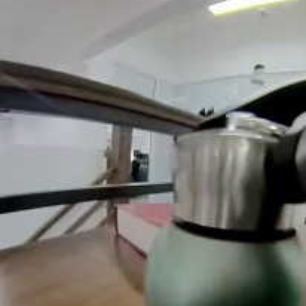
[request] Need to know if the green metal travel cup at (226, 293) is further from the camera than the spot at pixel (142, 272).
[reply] No
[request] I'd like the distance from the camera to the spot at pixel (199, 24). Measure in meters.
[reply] Around 3.951 meters.
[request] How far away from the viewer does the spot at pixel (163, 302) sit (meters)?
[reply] I'd say 0.080 meters.
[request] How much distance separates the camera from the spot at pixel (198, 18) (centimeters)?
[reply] 388.9 centimeters from the camera.
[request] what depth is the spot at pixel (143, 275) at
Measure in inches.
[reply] Maybe 8.8 inches.
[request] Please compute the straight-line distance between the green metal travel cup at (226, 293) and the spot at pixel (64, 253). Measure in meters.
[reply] About 0.282 meters.
